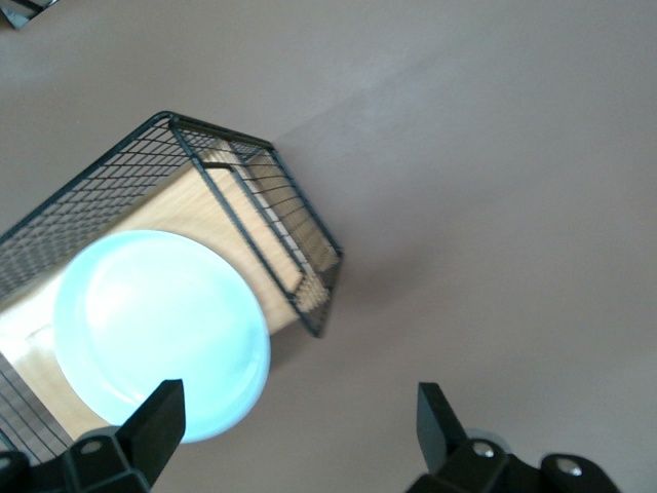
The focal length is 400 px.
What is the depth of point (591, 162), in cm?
43.2
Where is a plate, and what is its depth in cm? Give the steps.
Location: (154, 308)
Opposite edges: (54, 307), (269, 359)
Size in pixels = √((269 - 54)² + (359 - 307)²) = 221 px
True size ≈ 18.2 cm
Distance = focal length · true size / size in pixels = 400 · 18.2 / 221 = 32.9 cm
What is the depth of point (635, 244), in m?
0.444
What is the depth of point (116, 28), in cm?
45.2
